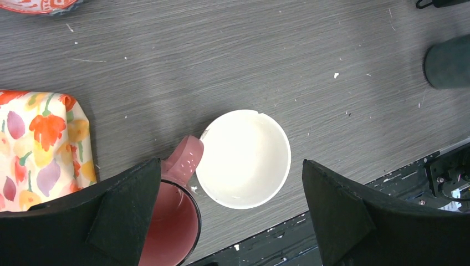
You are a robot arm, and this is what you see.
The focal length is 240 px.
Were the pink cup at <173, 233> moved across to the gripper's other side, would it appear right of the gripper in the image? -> yes
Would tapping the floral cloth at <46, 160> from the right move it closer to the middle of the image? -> no
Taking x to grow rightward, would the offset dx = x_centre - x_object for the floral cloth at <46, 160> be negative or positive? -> positive
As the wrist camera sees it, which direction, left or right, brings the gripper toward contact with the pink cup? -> left
